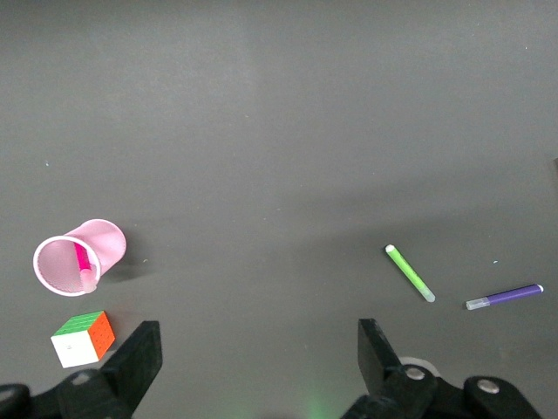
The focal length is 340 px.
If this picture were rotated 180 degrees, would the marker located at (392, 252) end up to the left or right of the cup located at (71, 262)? Left
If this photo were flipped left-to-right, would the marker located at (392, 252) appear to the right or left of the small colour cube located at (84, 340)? Left
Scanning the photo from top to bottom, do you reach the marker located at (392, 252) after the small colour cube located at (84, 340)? No
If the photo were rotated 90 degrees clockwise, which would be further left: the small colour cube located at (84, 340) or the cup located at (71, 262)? The small colour cube
